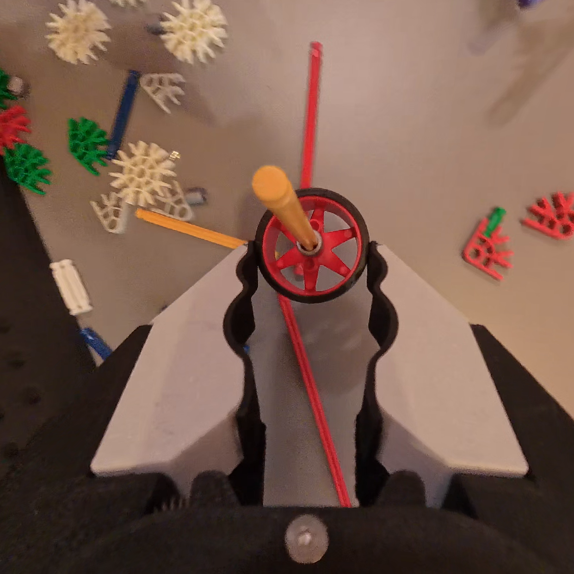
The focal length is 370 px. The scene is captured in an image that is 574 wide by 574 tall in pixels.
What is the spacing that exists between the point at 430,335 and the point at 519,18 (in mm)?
209

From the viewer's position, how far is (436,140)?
198 mm

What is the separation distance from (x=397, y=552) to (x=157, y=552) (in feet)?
0.101

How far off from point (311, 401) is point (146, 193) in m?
0.151

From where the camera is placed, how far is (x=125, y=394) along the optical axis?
0.076 metres

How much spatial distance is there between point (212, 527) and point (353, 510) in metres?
0.019

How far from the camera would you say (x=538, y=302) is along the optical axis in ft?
0.607

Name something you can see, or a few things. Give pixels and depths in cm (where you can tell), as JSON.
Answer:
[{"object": "red-spoked wheel", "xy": [311, 251]}, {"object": "long red rod", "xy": [310, 116], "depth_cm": 20.5}, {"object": "yellow rod", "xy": [189, 229], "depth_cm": 21.7}, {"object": "orange rod", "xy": [284, 206], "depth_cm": 7.5}]

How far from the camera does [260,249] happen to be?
137 mm

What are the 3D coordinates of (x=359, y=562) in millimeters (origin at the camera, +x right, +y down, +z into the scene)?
(9, 35, 47)

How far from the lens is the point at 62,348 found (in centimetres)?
22.0

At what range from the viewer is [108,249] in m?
0.232

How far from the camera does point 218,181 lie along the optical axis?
220 millimetres

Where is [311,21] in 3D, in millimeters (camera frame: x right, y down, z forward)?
(15, -154, 213)

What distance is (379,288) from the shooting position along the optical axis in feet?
0.339
